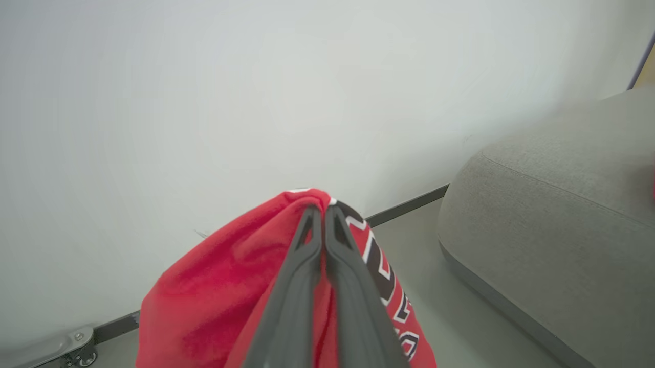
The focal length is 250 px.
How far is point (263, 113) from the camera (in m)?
0.50
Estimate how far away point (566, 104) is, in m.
1.00
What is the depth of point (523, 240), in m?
0.40
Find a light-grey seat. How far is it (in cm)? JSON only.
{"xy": [546, 225], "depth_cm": 37.0}
